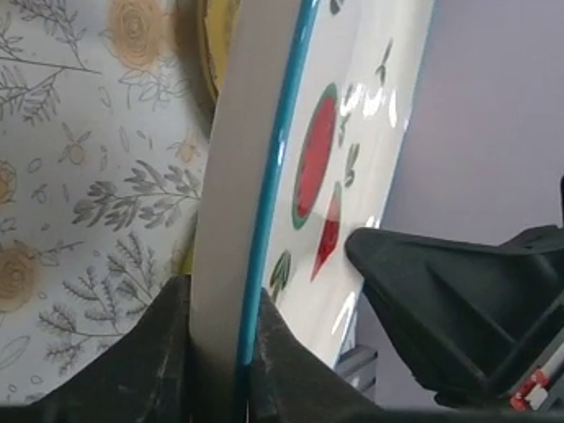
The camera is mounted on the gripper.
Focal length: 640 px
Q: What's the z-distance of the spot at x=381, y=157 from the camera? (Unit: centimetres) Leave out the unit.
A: 28.3
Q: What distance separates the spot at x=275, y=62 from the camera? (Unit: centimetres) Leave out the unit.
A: 9.5
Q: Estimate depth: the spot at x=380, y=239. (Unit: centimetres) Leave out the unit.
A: 27.0
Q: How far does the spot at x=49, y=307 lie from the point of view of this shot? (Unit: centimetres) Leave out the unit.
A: 27.4
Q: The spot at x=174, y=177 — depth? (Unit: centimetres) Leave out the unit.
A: 35.6
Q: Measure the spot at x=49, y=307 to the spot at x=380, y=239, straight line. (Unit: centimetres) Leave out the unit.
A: 14.6
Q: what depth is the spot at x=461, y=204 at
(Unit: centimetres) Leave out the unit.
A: 66.9
